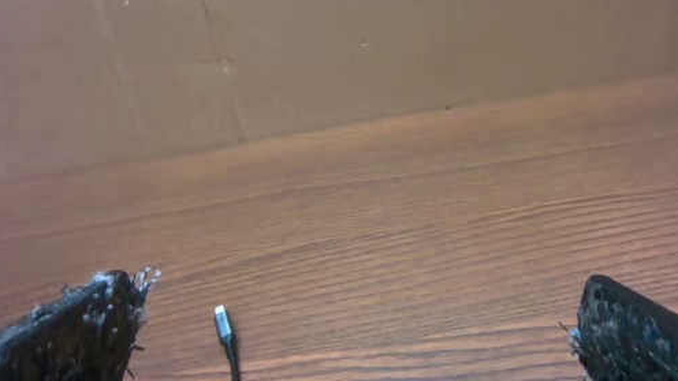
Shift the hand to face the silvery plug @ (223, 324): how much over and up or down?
left 10.5 centimeters, down 19.2 centimeters

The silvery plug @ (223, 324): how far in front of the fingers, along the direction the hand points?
16.4 centimeters

